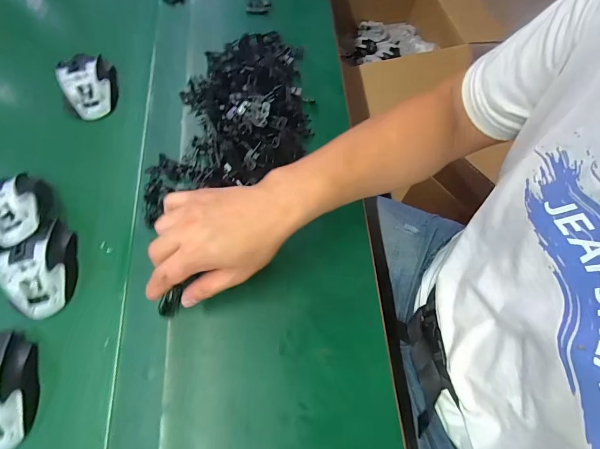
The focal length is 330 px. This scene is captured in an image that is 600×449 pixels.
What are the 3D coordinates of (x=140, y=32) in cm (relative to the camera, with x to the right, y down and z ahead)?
(-45.4, -54.9, 96.9)

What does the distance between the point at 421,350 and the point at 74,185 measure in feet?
4.316

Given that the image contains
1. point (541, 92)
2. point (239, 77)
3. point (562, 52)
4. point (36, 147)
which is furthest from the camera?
point (36, 147)

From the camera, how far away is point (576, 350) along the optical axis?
0.205 metres

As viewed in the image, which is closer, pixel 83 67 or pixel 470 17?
pixel 83 67

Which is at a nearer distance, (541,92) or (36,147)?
(541,92)

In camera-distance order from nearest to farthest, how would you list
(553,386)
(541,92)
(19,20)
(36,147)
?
1. (553,386)
2. (541,92)
3. (19,20)
4. (36,147)

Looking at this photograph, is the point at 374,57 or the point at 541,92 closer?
the point at 541,92

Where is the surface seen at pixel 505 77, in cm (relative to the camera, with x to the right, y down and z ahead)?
(18.6, -13.2, 29.1)

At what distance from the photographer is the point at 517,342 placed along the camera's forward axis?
27.3 centimetres

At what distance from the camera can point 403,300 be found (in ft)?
1.700

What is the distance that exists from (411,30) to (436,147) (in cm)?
105.0

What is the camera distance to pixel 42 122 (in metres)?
1.095

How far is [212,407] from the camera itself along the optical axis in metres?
0.350

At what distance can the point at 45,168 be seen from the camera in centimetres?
116.4

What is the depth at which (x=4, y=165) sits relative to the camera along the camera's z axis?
1.099 metres

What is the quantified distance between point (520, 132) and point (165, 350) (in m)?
0.427

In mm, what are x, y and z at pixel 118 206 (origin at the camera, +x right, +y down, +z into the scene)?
(-687, -70, 1292)

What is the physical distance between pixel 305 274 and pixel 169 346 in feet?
0.564

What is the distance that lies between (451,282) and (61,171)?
1322 mm

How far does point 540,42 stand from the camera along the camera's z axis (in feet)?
0.875

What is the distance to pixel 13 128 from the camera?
106.9cm

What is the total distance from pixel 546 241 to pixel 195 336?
1.158 feet
